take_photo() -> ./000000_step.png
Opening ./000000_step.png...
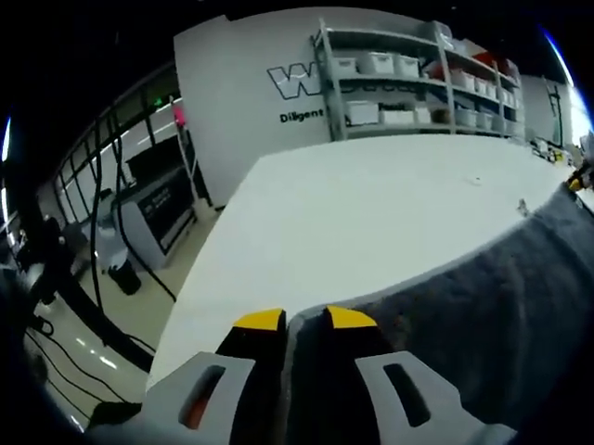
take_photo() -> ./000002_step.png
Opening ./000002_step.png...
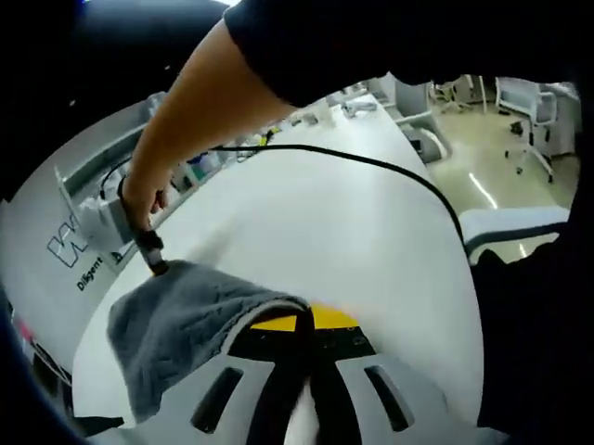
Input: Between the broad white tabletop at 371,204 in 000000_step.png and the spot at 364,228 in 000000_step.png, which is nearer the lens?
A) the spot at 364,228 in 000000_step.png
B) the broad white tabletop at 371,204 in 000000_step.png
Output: A
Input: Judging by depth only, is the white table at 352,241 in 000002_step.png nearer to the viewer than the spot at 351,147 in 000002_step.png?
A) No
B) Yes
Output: B
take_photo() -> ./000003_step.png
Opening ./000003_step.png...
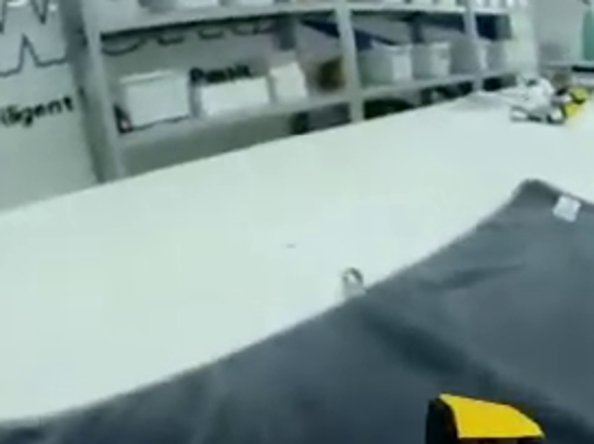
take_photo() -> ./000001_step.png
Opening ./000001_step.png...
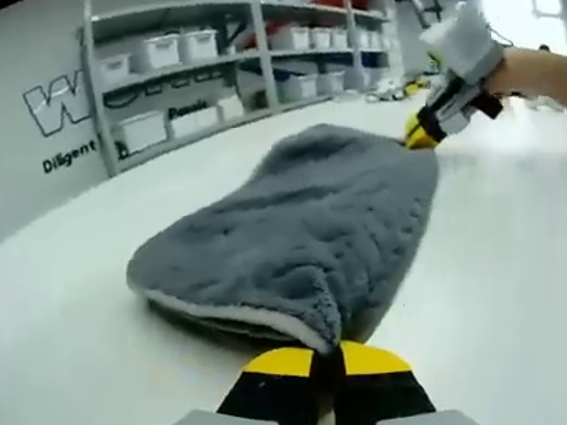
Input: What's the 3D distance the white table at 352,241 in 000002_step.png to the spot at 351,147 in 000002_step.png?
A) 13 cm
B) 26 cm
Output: B
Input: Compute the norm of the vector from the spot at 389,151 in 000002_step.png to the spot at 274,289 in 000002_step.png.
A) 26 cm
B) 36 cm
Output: A
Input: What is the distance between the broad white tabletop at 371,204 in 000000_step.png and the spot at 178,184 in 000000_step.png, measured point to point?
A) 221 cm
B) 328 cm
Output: A
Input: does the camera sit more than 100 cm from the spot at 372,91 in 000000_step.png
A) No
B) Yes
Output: B
